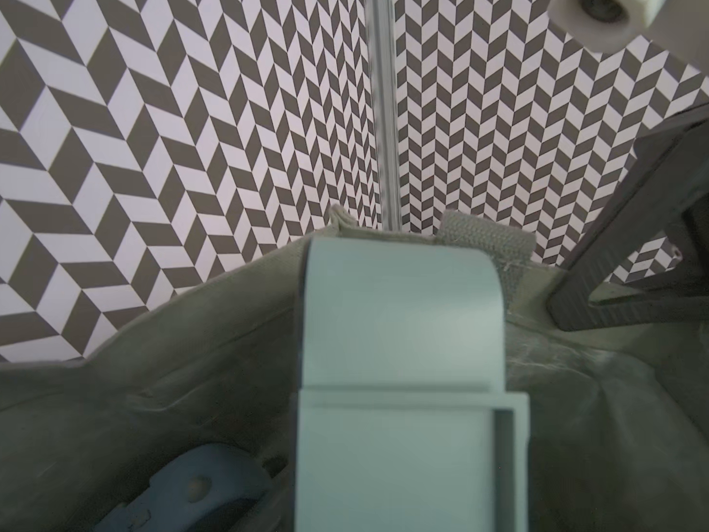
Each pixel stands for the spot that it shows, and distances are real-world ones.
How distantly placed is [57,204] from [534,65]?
0.569 meters

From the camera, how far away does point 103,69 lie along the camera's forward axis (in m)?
0.224

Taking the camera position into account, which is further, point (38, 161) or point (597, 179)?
point (597, 179)

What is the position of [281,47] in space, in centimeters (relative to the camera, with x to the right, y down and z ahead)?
(-7.3, -21.0, 35.5)

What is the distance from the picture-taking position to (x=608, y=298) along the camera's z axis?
0.125 meters

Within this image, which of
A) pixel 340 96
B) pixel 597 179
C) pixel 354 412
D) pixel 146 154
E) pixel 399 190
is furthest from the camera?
pixel 399 190

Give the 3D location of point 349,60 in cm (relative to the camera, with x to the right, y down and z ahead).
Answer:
(-0.4, -26.7, 47.1)

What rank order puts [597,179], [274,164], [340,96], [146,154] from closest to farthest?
[146,154]
[274,164]
[340,96]
[597,179]

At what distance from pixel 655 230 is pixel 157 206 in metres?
0.303

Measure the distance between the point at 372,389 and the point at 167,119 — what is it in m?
0.277

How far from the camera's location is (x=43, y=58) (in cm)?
19.9

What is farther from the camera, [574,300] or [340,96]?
[340,96]

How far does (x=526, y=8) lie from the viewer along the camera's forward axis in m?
0.447

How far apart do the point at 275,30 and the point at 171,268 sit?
243mm

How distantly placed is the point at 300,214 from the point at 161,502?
31.7cm

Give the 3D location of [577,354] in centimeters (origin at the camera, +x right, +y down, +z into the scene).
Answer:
(10.7, 4.0, 14.7)

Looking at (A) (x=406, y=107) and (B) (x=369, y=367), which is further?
(A) (x=406, y=107)

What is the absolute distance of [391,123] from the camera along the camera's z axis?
596 mm

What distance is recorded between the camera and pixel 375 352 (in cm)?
6.4

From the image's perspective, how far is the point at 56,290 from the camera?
217mm

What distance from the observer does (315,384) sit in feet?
0.205

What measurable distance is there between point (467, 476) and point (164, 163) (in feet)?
0.942

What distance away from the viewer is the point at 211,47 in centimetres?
28.7
